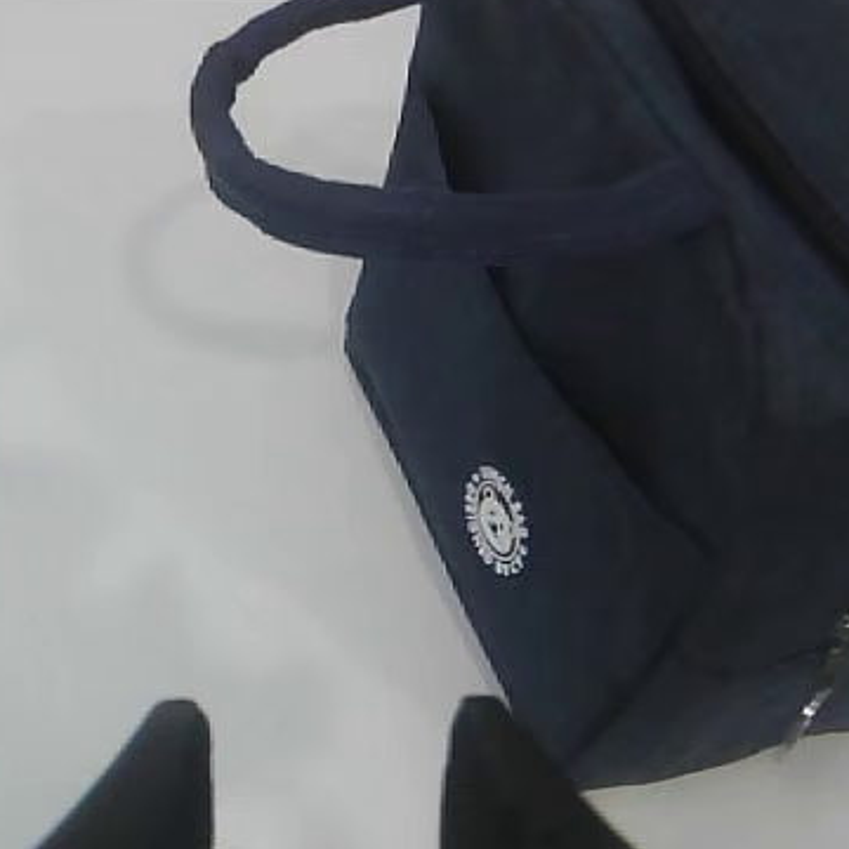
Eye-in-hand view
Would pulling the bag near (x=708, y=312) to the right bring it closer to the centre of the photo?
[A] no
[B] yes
A
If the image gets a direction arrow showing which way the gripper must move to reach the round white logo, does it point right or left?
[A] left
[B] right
B
